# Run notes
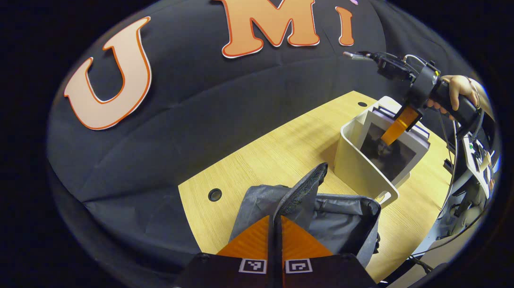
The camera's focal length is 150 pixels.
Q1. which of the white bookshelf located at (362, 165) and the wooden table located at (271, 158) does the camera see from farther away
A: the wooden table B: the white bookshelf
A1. A: the wooden table

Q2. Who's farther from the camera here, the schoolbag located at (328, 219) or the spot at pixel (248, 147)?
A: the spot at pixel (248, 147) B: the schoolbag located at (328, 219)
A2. A: the spot at pixel (248, 147)

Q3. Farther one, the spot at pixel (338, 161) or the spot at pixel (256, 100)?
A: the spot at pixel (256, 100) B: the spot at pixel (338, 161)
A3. A: the spot at pixel (256, 100)

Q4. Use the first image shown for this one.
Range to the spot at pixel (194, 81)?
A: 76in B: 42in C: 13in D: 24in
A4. C: 13in

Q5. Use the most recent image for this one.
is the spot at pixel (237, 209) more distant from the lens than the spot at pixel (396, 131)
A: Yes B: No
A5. A: Yes

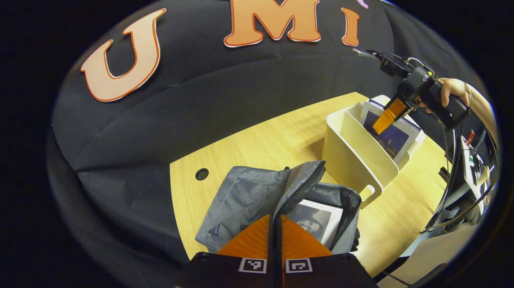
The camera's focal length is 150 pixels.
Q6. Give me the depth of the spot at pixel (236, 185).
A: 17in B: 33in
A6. A: 17in

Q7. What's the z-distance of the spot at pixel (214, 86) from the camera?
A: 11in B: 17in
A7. B: 17in

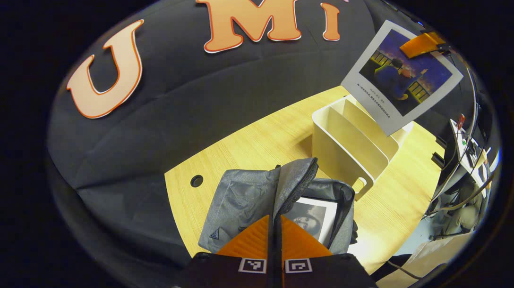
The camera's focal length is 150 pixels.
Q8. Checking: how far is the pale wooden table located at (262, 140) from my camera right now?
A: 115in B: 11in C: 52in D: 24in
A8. D: 24in

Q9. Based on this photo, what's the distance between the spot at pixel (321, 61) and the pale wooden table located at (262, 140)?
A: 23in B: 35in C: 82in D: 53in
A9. A: 23in

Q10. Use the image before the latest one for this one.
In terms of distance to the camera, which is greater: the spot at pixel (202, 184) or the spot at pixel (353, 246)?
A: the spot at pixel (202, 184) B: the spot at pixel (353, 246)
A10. A: the spot at pixel (202, 184)

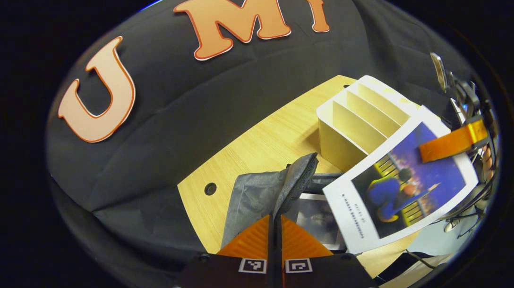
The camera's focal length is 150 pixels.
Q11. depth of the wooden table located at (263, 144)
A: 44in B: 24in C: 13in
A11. B: 24in

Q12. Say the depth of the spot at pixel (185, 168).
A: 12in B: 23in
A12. B: 23in

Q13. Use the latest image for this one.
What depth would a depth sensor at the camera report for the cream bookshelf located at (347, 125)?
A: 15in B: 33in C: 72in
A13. A: 15in

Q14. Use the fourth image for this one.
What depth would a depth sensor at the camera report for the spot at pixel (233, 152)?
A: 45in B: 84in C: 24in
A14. C: 24in

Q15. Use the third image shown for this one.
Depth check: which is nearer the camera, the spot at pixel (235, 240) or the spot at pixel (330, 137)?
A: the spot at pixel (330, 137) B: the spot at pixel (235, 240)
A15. B: the spot at pixel (235, 240)

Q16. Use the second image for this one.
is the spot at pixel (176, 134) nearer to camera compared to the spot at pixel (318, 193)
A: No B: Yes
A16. A: No

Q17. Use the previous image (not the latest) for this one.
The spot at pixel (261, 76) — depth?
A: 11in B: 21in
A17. B: 21in

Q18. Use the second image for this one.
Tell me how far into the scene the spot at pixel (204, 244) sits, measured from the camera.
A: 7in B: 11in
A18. B: 11in

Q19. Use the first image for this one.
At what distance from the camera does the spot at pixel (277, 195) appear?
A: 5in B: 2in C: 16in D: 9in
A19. C: 16in

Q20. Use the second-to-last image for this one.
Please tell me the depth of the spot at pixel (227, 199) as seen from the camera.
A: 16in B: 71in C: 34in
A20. A: 16in

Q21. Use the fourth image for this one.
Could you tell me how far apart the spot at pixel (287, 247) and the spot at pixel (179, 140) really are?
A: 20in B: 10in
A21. A: 20in

